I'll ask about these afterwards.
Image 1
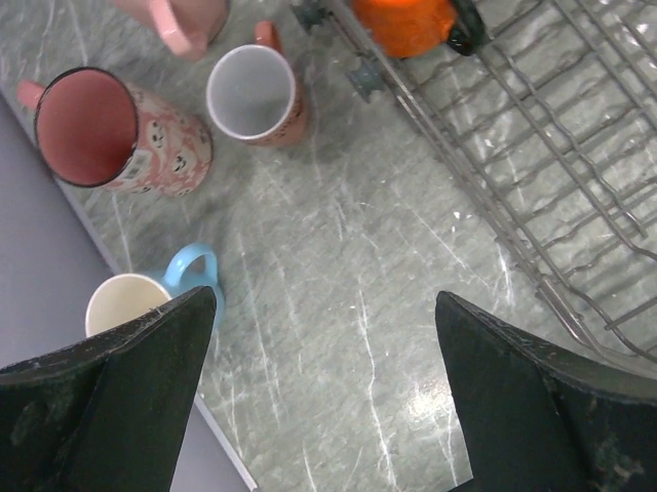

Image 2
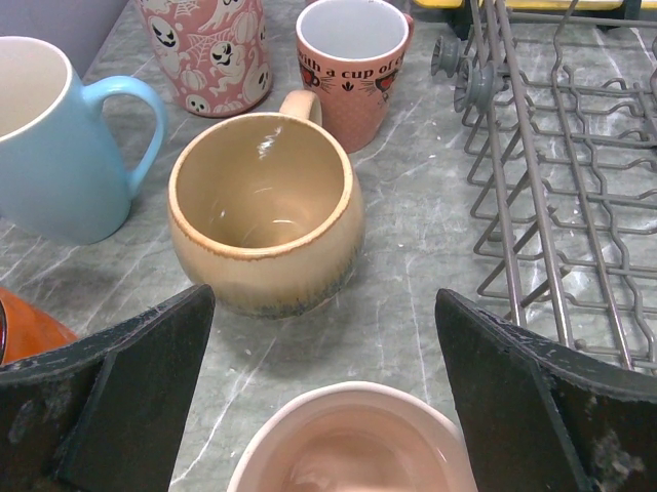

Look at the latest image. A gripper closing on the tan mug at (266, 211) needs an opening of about 88 millimetres.
